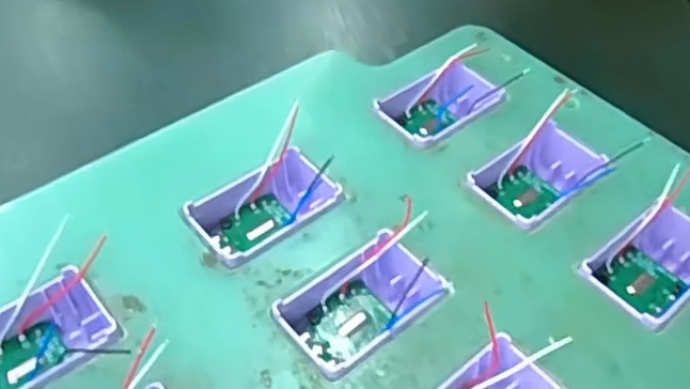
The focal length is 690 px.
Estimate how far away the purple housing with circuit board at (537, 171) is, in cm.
16.8
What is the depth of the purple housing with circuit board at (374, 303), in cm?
14.0
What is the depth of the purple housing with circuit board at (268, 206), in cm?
15.8
